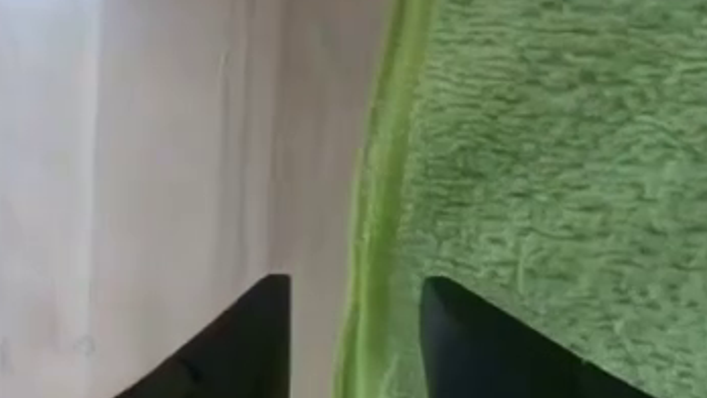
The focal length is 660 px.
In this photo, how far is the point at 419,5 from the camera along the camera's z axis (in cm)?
13.4

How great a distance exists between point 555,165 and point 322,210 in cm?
5.1

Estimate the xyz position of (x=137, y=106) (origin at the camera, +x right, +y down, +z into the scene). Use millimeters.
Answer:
(-57, -24, 168)

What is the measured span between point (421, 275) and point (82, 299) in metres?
0.10

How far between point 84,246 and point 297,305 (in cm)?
6.9

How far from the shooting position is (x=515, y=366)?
75mm

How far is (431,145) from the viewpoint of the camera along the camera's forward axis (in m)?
0.14

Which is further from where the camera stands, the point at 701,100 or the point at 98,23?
the point at 98,23

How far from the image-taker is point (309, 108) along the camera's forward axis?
14.8 cm

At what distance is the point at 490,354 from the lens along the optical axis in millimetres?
78

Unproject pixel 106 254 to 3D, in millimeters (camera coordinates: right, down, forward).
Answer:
(-68, 15, 178)

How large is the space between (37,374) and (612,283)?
16.5 centimetres

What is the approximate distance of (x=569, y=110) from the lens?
0.12 m

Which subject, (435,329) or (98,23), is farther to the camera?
(98,23)

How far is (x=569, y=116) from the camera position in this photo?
0.410 feet

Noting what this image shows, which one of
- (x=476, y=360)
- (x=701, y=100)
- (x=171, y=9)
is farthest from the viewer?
(x=171, y=9)

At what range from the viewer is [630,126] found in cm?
12.2

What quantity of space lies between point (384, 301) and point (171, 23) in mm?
86

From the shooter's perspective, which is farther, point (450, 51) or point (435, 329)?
point (450, 51)

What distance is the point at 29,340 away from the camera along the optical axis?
7.68 inches

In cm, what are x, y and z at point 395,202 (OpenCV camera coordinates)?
(0.9, 0.1, 14.0)

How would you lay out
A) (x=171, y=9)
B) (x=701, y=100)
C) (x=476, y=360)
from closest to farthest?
1. (x=476, y=360)
2. (x=701, y=100)
3. (x=171, y=9)

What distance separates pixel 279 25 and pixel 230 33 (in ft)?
0.04
